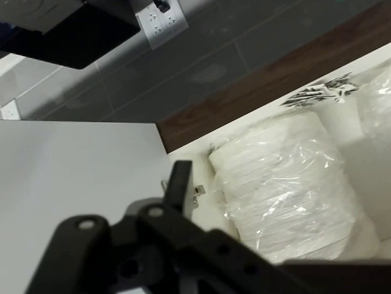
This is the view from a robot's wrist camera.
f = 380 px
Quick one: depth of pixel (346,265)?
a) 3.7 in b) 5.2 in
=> a
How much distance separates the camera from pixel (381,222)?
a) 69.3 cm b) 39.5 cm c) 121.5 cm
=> a
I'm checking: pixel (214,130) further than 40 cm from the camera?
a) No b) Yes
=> b
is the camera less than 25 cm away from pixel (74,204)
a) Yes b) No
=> b
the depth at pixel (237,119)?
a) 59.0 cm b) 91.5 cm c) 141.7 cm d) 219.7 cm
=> a
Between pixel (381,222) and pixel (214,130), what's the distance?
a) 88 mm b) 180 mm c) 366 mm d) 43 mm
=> c
